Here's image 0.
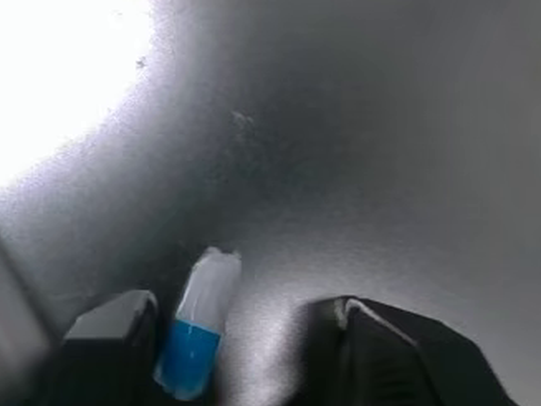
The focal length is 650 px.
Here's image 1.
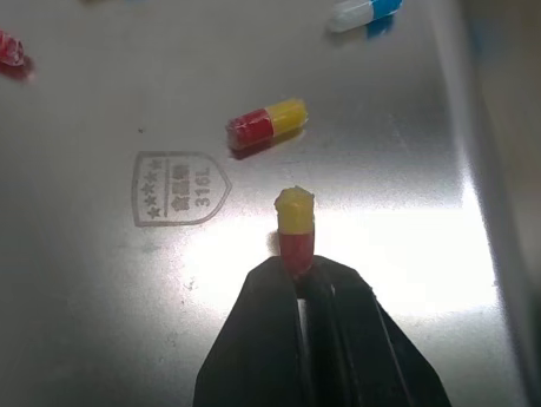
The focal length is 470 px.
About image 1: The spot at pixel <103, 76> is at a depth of 12.8 centimetres.
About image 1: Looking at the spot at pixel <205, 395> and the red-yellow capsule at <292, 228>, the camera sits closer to the spot at pixel <205, 395>.
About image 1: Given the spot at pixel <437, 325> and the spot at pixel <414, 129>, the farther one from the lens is the spot at pixel <414, 129>.
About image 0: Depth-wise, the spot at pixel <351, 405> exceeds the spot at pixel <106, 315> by 2.2 centimetres.
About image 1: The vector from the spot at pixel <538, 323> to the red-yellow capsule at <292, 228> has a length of 5.7 centimetres.
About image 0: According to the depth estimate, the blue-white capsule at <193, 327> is 9.8 centimetres from the camera.
